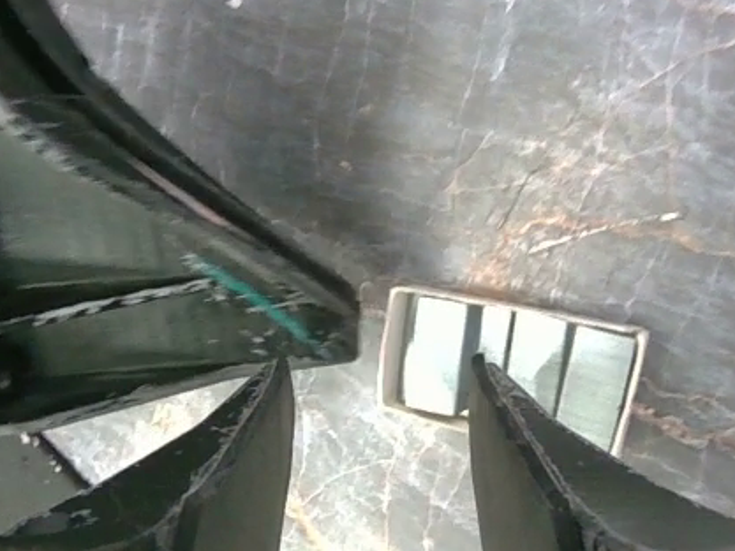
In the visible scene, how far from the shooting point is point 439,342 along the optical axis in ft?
0.60

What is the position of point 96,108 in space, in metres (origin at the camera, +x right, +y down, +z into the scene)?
(-0.055, -0.034, 0.155)

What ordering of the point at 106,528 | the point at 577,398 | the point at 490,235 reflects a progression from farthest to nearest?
1. the point at 490,235
2. the point at 577,398
3. the point at 106,528

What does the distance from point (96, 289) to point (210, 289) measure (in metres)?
0.02

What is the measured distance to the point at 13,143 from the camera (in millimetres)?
137

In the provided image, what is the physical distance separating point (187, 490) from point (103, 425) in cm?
18.0

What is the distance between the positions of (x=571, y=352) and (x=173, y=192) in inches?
3.45

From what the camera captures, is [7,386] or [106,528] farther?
[7,386]

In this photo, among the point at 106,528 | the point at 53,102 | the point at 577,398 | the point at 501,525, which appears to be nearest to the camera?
the point at 106,528

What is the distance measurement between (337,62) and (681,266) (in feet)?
0.33

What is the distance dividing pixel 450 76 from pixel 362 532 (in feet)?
0.39

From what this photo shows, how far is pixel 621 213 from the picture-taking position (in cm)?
16.4

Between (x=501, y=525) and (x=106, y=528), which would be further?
(x=501, y=525)

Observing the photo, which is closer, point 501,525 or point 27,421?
point 501,525

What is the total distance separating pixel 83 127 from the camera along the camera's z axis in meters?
0.14

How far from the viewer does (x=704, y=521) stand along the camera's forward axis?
2.83 inches

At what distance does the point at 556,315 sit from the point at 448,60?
0.07 metres

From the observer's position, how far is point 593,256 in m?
0.17

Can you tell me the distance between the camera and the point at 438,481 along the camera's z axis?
0.19m

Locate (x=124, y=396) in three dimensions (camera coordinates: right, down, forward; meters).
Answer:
(-0.051, 0.026, 0.160)

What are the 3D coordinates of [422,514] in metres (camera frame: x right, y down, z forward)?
(0.014, 0.061, 0.192)

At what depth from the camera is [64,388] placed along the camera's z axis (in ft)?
0.53

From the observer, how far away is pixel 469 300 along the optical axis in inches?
7.08
